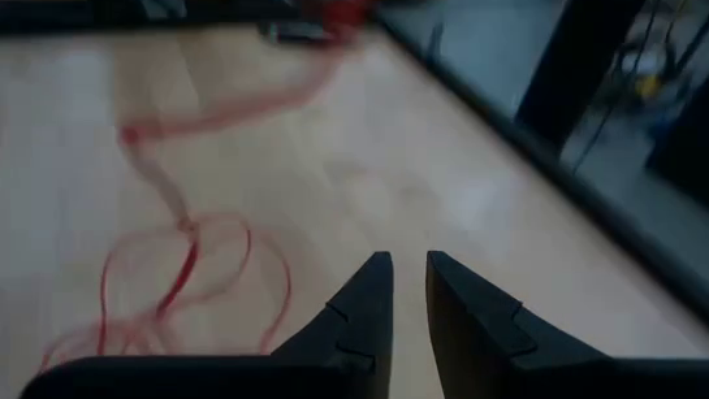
Question: Which has the larger distance to the camera, point (20,306) or point (359,313)?
Answer: Point (20,306).

Question: What's the camera depth reading for point (653,306)?
Answer: 33.3 cm.

Question: How far back from point (29,190) is point (354,138) along the optical axis?
Answer: 10.7 cm.

Question: So how far away from us is point (521,128) in this picture?
Answer: 46.6 cm.

Question: Find the depth of point (562,294).
Answer: 33.2 cm.

Question: Give the 3D distance separating point (653,306) and point (29,190).
Answer: 50.8 cm.

